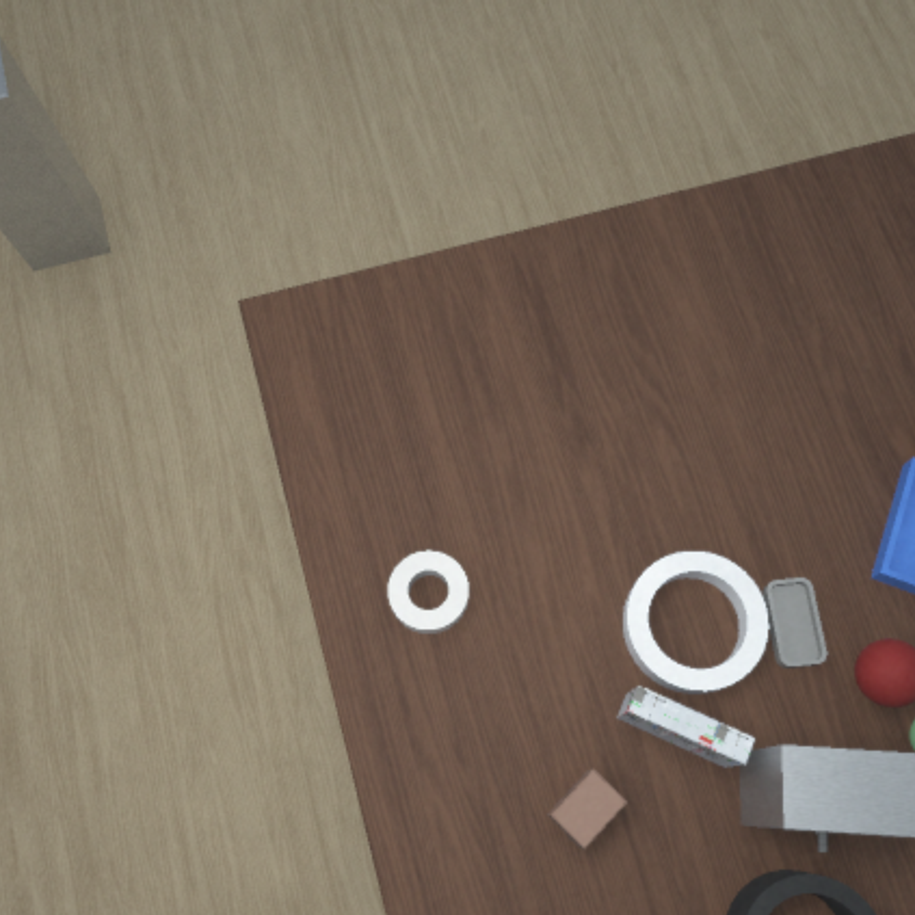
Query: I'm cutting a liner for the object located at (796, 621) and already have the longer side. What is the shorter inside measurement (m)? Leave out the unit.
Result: 0.03
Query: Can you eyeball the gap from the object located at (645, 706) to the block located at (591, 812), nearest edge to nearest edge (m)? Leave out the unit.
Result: 0.05
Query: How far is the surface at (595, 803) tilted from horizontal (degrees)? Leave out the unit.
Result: 0
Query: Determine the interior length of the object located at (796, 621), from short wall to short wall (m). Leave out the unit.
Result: 0.06
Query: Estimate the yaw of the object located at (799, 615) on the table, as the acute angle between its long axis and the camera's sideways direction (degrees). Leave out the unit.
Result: 84
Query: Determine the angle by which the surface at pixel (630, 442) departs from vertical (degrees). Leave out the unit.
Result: 90
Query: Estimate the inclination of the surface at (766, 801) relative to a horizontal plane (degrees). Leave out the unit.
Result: 90
